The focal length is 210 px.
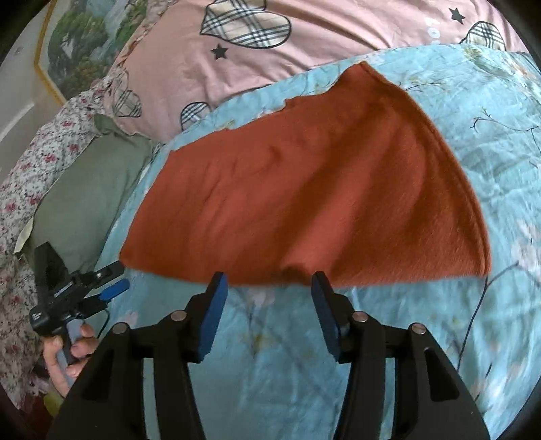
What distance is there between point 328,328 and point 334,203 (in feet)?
0.326

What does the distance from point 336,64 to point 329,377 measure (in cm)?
47.0

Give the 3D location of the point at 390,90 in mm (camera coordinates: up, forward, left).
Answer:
(155, 171, -140)

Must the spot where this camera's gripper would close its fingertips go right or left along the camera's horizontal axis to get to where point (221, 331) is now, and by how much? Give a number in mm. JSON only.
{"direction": "left", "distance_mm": 39}

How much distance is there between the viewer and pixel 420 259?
99 mm

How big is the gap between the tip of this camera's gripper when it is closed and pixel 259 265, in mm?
44

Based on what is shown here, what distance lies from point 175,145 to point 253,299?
0.525m

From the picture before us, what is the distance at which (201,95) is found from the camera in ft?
1.477

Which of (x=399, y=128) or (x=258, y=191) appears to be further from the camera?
(x=258, y=191)

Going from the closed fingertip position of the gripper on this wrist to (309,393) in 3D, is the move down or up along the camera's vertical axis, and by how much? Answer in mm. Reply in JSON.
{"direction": "down", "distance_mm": 63}

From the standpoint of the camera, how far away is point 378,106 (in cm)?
17.8

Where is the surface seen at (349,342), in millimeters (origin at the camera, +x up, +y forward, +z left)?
(-45, 67, -31)

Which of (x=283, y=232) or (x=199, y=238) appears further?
(x=199, y=238)

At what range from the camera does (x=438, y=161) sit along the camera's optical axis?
0.114 m

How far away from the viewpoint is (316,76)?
1.069 feet

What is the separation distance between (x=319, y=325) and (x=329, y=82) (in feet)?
1.245

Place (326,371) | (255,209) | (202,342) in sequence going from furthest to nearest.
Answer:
(255,209) > (326,371) > (202,342)

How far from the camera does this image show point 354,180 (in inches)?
6.10

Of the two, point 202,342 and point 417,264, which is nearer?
point 202,342

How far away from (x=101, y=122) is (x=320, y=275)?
0.893 meters

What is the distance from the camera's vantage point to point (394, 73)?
0.735ft

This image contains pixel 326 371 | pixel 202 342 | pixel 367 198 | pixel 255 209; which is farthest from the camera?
pixel 255 209

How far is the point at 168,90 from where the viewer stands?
0.440 metres

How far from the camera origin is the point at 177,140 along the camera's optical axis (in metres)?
0.531

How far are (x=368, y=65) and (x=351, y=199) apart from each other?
0.195m

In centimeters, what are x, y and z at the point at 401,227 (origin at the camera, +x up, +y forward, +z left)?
(-0.1, 11.6, -8.7)

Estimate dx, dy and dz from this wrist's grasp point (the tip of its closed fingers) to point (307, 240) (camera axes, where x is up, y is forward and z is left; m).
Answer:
(0.026, 0.023, -0.028)
